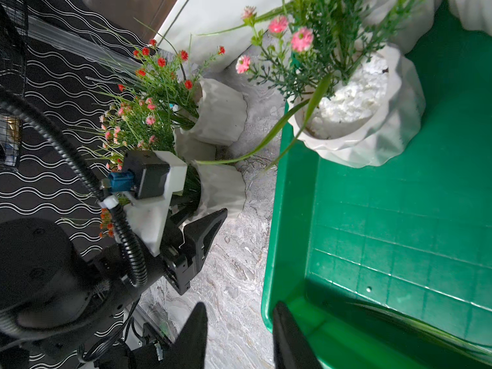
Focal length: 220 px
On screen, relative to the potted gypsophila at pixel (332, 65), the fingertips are lower.
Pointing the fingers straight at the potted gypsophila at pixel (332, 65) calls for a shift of 5.8 cm to the right and 9.3 cm up.
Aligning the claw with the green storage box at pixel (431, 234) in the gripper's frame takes 15.5 cm to the right and 2.2 cm down.
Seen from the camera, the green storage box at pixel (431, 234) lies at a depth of 18.0 cm.
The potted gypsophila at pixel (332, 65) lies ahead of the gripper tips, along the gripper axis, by 10.1 cm.
